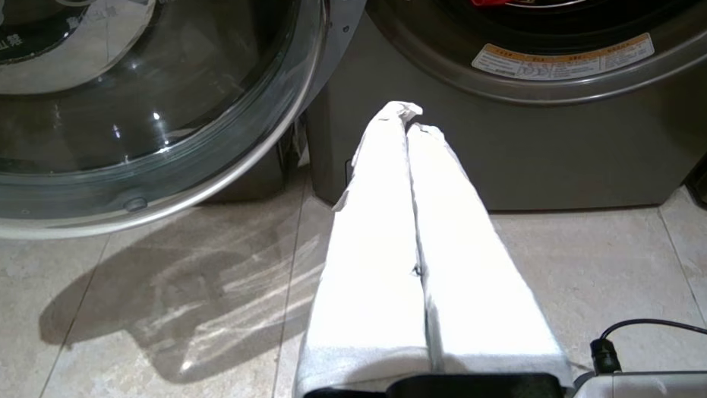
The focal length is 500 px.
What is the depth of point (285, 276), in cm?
81.2
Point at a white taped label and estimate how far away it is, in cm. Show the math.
Position in the image: (506, 63)
Endpoints: (471, 65), (654, 53)
Apparent span = √((654 − 471)² + (65 − 53)²) = 183 px
Real span ≈ 23.6 cm
Depth = focal length × real span ÷ apparent span = 500 × 23.6 ÷ 183 = 64.5 cm
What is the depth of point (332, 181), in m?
0.83
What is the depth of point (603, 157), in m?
0.77
